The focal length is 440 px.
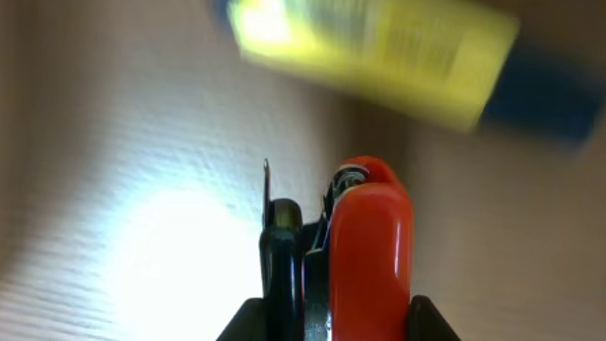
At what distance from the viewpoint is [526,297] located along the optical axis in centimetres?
15.1

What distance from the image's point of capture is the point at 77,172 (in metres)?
0.144

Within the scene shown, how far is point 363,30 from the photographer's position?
11.6 centimetres

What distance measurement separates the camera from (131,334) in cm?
15.9

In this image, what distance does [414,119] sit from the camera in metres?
0.136

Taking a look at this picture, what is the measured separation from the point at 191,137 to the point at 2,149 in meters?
0.060

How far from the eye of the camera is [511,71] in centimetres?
13.1

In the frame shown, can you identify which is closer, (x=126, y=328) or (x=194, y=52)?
(x=194, y=52)

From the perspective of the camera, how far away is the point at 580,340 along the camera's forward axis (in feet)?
0.509

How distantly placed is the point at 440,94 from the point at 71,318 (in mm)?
145

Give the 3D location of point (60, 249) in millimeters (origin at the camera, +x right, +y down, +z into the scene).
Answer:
(-81, 26, 151)

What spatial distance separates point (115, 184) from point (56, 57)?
0.042 metres

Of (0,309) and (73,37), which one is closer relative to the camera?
(73,37)

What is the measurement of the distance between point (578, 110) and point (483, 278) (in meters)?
0.064

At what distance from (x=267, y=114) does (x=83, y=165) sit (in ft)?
0.200

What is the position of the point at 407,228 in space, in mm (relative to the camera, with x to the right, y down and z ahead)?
(19, 11, 79)

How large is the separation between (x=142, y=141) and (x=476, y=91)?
0.101m

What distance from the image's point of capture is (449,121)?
0.445ft

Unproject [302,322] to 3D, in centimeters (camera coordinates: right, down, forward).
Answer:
(0.0, 3.0, 8.6)

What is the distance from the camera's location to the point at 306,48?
0.119 metres
